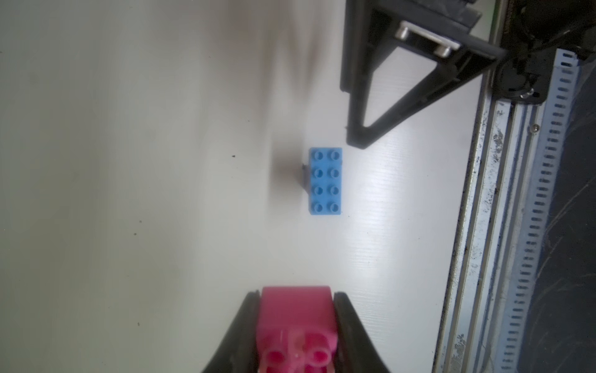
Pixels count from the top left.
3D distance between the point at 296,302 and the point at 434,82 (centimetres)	12.6
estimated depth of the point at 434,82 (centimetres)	11.4
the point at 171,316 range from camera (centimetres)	28.7
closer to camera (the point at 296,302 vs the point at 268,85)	point at 296,302
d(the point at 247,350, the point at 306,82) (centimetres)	26.2
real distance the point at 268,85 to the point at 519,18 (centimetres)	32.6
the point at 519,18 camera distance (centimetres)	26.1
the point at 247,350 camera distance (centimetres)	6.7
